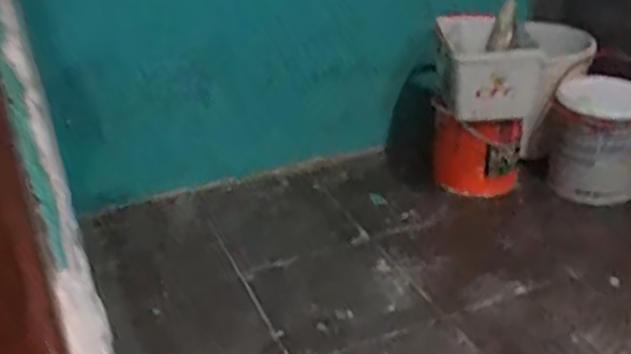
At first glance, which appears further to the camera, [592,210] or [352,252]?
[592,210]

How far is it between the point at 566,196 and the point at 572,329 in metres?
0.373

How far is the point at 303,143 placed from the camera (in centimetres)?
164.2

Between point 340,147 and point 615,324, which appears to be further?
point 340,147

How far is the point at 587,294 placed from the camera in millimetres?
1101

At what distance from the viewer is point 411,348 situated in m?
1.006

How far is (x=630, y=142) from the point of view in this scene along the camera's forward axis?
1.289 m

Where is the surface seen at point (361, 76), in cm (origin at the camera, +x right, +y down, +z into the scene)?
(10.5, -23.0, 163.0)

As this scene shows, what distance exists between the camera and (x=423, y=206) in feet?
4.362

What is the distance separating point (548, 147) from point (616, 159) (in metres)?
0.135

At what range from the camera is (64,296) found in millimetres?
487

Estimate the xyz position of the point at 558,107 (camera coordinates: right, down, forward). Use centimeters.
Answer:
(46.9, -13.3, 135.5)

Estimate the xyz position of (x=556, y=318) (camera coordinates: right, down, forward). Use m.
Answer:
(0.370, 0.217, 1.083)

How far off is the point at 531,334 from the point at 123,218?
28.84 inches

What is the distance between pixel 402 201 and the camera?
4.405 feet

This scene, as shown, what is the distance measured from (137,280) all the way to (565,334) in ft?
2.191

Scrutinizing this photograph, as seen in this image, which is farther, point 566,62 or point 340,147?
point 340,147

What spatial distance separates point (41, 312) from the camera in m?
0.528

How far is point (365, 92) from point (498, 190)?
44.8 centimetres

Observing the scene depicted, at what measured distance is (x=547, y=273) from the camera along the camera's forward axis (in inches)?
45.40

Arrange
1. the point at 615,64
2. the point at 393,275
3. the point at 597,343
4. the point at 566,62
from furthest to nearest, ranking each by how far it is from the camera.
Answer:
the point at 615,64, the point at 566,62, the point at 393,275, the point at 597,343

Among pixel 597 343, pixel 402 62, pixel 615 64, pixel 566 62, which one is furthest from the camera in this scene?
pixel 402 62

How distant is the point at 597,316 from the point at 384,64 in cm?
79.8
